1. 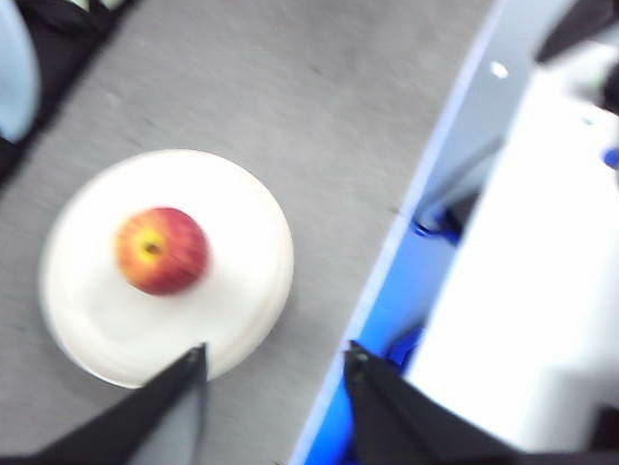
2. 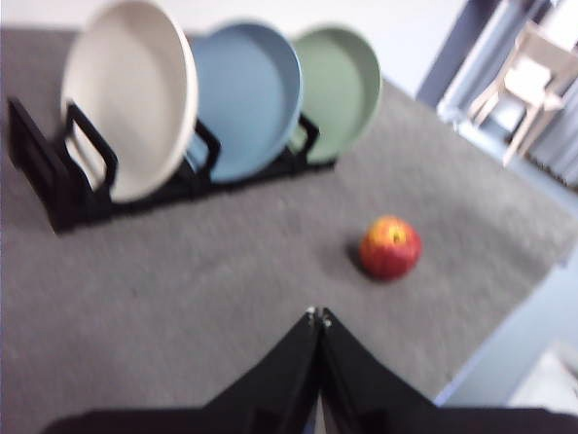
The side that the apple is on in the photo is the right.
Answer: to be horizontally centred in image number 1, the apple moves right.
